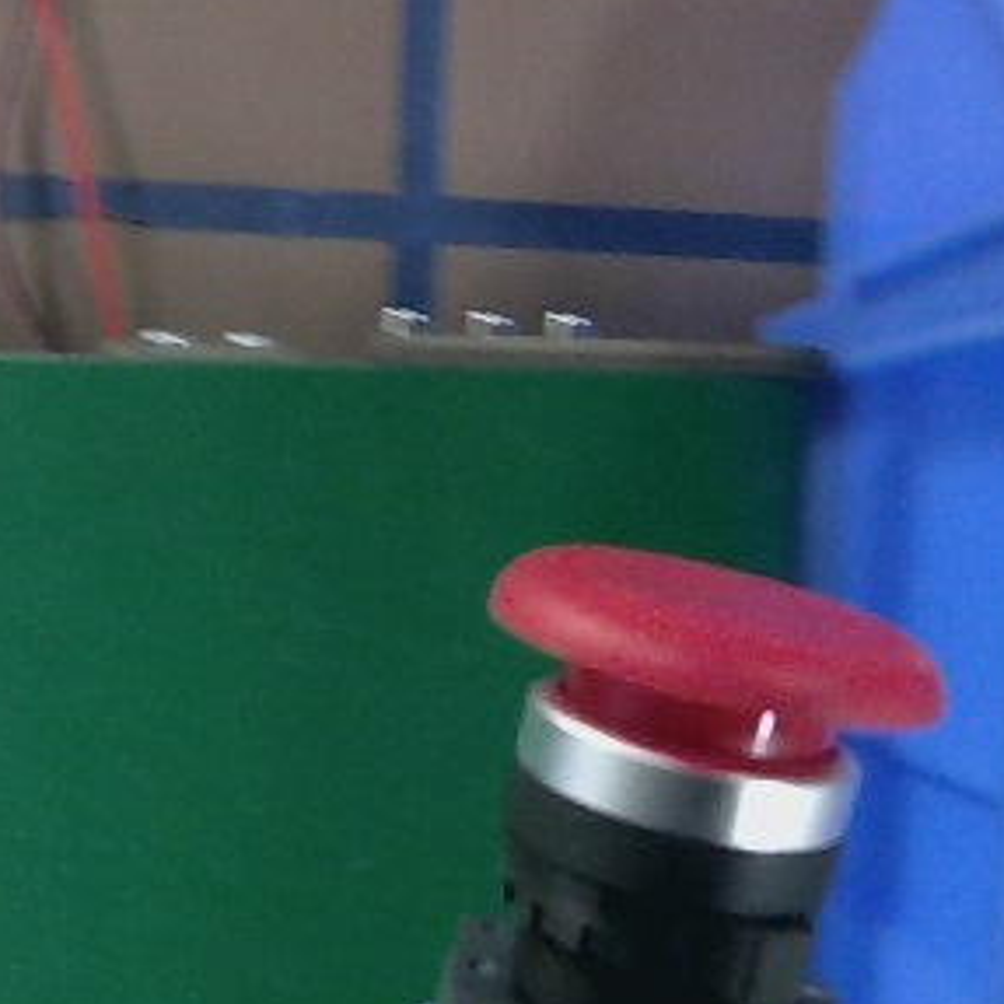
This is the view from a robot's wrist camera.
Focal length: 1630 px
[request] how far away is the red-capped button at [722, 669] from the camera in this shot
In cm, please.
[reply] 13.9 centimetres
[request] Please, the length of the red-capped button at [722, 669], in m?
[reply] 0.041 metres
